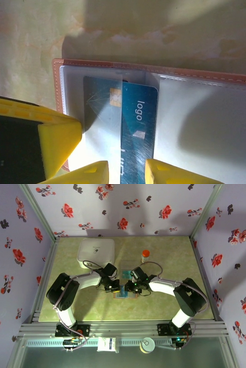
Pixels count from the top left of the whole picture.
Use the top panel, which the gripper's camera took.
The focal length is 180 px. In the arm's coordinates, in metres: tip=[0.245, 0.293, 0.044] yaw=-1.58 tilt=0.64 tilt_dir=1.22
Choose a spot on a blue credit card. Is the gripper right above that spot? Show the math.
Blue credit card: at (136, 139)
Spot straight below the gripper: (144, 152)
Error right in the picture ≈ -0.005 m
Error up in the picture ≈ 0.008 m
Picture right, in the arm's axes = (cos(yaw), sin(yaw)) = (cos(-1.58), sin(-1.58)) = (-0.009, -1.000)
Picture up, in the arm's axes = (-sin(yaw), cos(yaw)) = (1.000, -0.009)
Move = error right × picture right + error up × picture up = -0.005 × (-0.009, -1.000) + 0.008 × (1.000, -0.009) = (0.008, 0.005) m
Target = tip + move = (0.245, 0.293) + (0.008, 0.005) = (0.253, 0.298) m
Distance to move = √(0.008² + 0.005²) = 0.009 m
Lined up (within 0.02 m)? 0.009 < 0.02, so yes
